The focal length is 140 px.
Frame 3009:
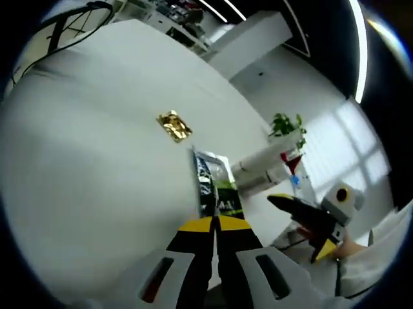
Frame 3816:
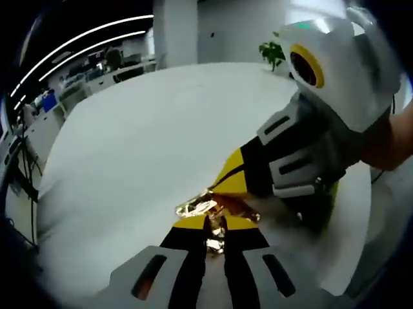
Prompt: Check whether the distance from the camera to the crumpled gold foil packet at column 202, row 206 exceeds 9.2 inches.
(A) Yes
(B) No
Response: (B)

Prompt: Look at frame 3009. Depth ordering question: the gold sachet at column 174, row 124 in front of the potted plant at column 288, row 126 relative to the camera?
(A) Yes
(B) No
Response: (A)

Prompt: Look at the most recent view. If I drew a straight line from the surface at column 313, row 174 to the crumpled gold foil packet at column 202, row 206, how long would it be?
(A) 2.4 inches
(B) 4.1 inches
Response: (B)

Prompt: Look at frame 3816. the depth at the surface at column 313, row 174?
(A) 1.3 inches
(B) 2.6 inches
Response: (B)

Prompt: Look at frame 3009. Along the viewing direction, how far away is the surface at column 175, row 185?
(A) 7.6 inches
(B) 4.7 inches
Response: (A)

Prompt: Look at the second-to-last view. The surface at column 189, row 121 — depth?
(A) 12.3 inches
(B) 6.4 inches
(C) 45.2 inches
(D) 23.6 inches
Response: (A)

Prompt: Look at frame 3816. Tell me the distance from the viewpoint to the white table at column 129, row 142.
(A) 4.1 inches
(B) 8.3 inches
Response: (B)

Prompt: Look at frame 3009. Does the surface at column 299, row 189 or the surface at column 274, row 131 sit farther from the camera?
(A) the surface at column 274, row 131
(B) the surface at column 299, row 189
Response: (B)

